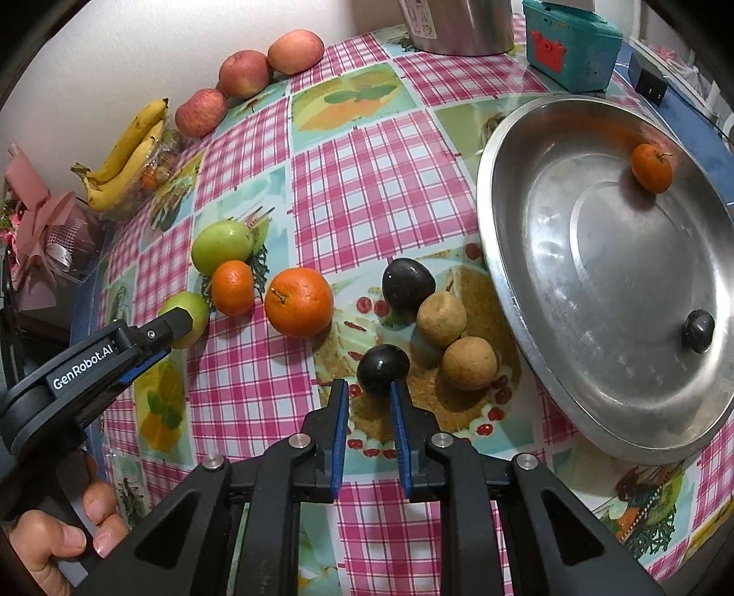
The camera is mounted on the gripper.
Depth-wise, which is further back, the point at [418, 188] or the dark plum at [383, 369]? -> The point at [418, 188].
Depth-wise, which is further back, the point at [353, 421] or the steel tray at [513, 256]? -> The point at [353, 421].
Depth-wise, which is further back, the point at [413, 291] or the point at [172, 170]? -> The point at [172, 170].
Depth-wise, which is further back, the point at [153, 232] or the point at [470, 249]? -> The point at [153, 232].
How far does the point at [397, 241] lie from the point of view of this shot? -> 164mm.
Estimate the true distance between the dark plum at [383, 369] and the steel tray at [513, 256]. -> 84mm.
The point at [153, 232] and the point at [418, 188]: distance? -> 320mm.
